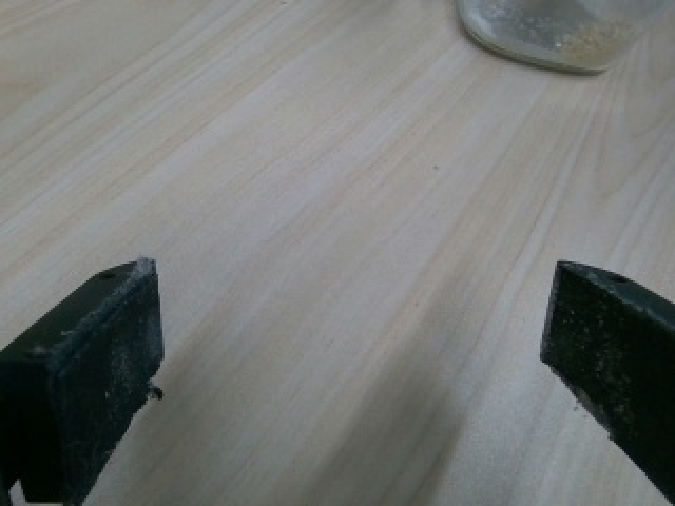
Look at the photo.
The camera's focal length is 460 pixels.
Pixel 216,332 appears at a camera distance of 11.6 cm.
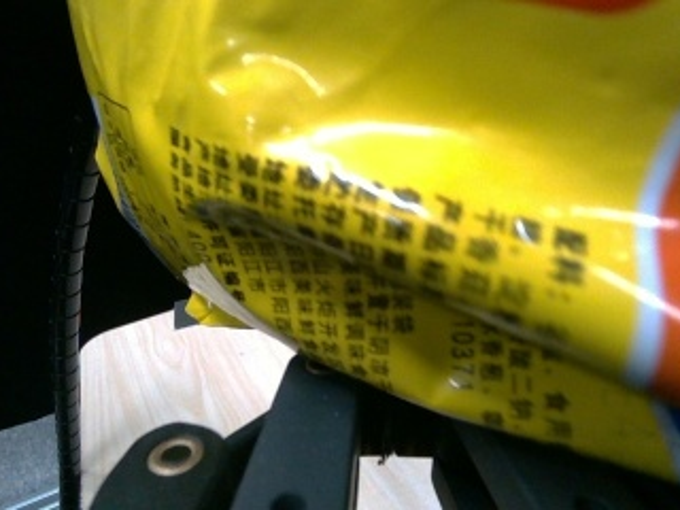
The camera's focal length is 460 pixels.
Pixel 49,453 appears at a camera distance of 113.6 cm.
